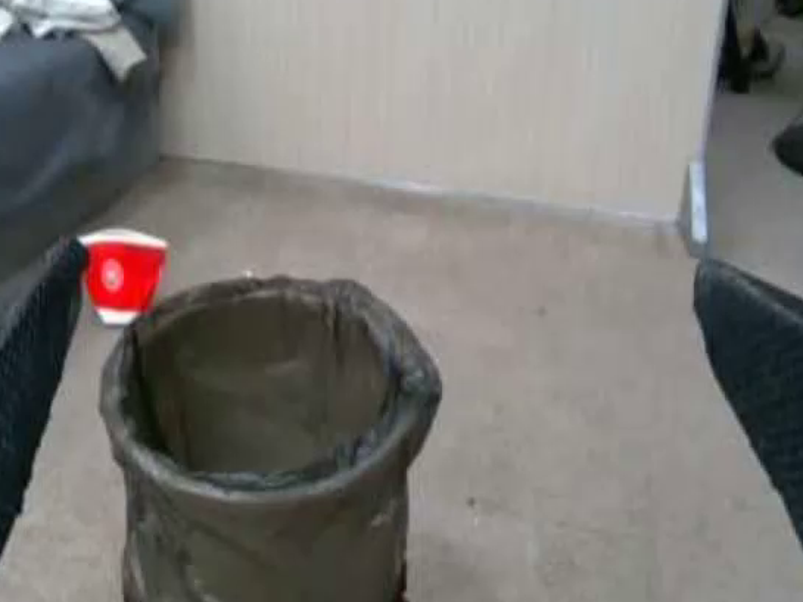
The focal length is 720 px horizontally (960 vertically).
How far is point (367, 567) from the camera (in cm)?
53.9
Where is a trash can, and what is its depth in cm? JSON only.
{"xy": [270, 406], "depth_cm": 70.6}
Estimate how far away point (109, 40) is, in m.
1.416
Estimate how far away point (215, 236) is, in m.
1.440
